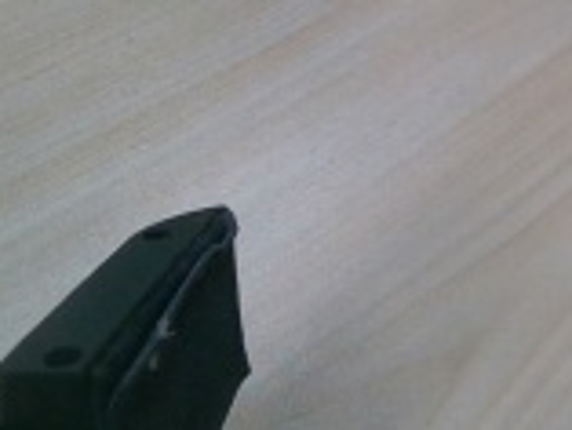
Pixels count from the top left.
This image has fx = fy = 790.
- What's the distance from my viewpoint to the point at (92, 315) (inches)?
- 3.1 inches.
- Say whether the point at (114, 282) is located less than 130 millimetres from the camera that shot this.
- Yes.
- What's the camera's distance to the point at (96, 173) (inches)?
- 6.1 inches.
